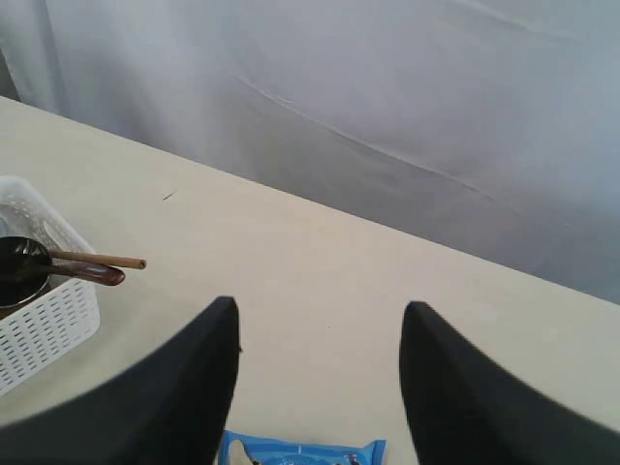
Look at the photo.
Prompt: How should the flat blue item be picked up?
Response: Grip gently by an edge.

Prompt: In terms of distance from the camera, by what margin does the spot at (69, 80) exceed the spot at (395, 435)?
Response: about 68.9 cm

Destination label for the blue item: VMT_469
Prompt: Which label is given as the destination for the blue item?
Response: The destination label for the blue item is VMT_469.

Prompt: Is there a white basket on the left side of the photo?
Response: Yes, a white basket is partly in view on the left.

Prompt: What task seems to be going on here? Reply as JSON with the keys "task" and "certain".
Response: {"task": "possibly picking up the blue item from the table", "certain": false}

